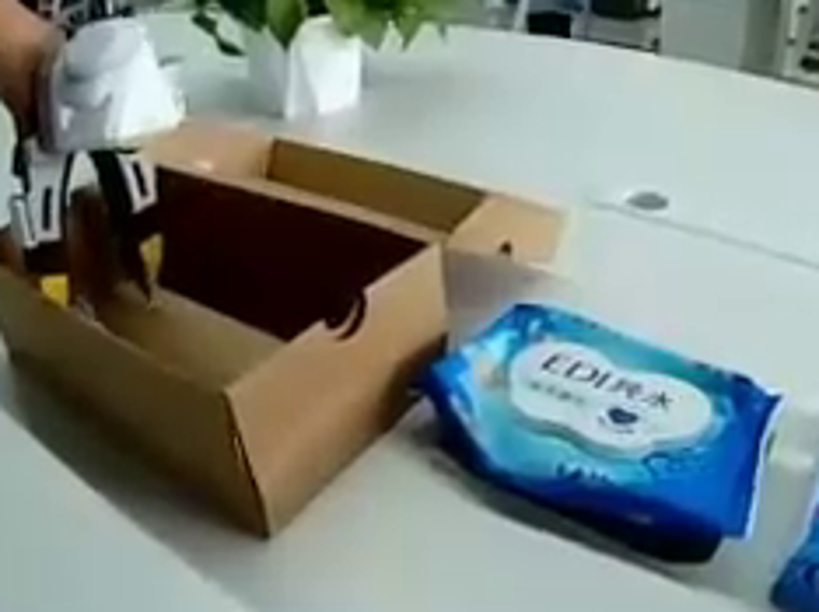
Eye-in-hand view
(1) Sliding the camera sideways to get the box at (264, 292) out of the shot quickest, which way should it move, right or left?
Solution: Right.
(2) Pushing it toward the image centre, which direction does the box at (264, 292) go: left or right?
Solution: Right.
